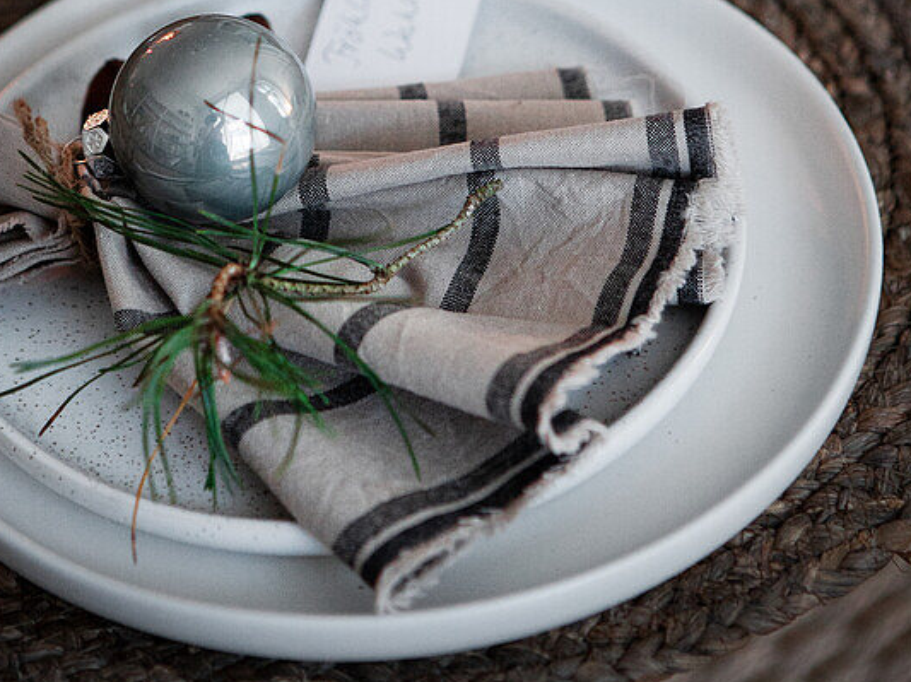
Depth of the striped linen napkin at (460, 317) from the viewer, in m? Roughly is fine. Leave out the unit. 0.58
